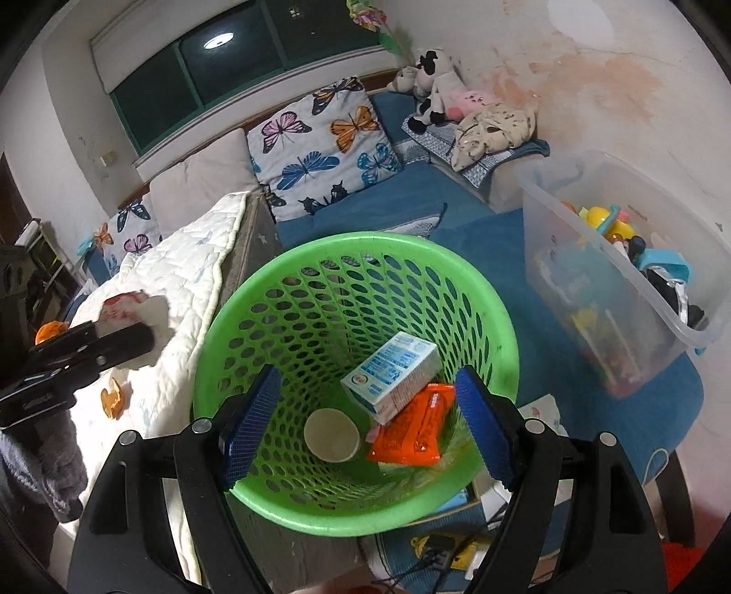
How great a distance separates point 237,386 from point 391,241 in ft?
0.69

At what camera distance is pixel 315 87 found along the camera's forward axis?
1.49m

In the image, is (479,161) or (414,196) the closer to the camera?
(479,161)

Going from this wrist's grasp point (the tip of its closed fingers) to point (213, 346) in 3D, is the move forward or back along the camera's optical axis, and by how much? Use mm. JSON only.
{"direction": "forward", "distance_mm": 109}

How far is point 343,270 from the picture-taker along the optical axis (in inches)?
12.21

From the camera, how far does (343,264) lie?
0.30 metres

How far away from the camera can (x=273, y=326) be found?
1.001 feet

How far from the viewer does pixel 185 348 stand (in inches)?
10.06

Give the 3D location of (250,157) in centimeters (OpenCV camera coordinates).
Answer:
(-49.4, -58.1, 101.9)

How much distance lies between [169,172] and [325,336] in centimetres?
126.9

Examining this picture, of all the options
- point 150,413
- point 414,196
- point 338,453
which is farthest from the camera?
point 414,196

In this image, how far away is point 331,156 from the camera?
1026 millimetres

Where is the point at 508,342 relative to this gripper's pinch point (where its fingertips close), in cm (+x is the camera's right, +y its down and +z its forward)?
(9.6, -0.4, 4.7)

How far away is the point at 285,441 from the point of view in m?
0.28

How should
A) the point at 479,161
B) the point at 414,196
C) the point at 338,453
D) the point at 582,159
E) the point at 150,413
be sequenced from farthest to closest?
the point at 414,196 > the point at 479,161 > the point at 582,159 > the point at 338,453 > the point at 150,413

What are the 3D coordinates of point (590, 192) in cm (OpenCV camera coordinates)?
(51.3, -23.6, 46.3)

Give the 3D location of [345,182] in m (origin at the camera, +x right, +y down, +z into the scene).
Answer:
(-0.088, -0.453, 1.075)

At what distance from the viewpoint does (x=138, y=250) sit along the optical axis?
41.93 inches

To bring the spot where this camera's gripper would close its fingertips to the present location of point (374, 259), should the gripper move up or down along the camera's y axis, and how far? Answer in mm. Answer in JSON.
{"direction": "up", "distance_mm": 74}

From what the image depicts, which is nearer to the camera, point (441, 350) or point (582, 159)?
point (441, 350)

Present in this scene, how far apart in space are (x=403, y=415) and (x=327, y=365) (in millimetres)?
144

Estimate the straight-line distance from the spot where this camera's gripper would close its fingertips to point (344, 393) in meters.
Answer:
0.29

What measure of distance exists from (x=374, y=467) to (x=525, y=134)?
0.87m

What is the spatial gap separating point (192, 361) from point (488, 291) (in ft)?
0.93

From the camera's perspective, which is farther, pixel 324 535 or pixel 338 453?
pixel 338 453

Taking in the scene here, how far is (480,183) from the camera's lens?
0.70 m

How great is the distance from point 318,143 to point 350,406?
1.00 meters
